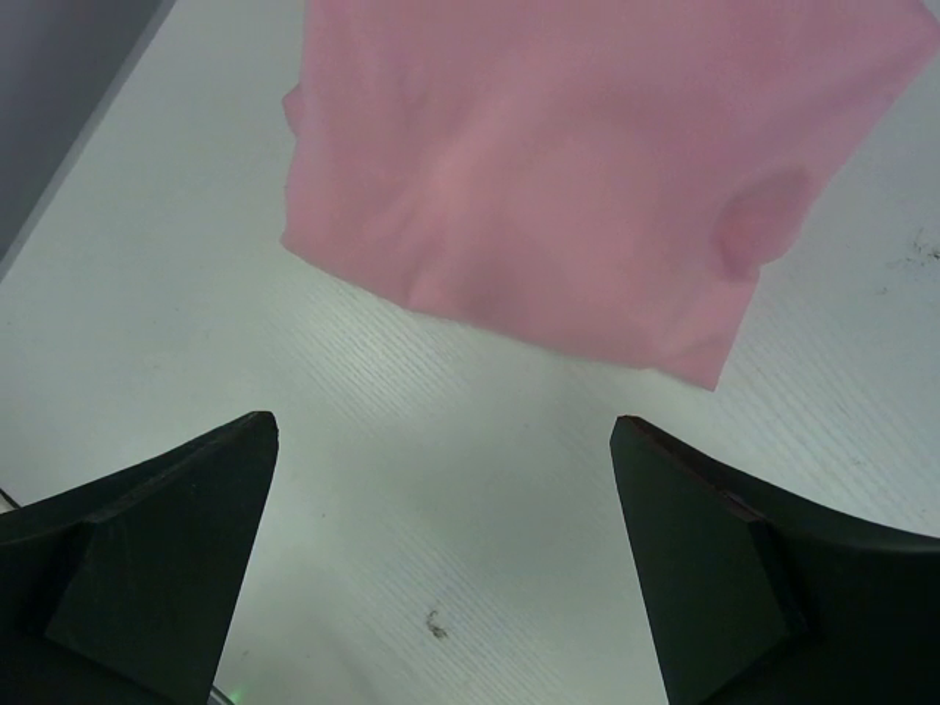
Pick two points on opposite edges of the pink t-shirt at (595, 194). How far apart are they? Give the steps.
Physical size: about 21.4 cm
Endpoints: (287, 194), (817, 194)
Size in pixels = 817 - 287 = 530 px
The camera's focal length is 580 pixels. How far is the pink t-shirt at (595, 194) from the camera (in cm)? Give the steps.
Distance = focal length * physical size / size in pixels = 580 * 21.4 / 530 = 23.4 cm
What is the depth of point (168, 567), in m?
0.097
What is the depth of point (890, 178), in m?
0.208
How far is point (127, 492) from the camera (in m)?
0.091
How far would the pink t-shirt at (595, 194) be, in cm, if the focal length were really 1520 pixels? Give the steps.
Distance = focal length * physical size / size in pixels = 1520 * 21.4 / 530 = 61.4 cm
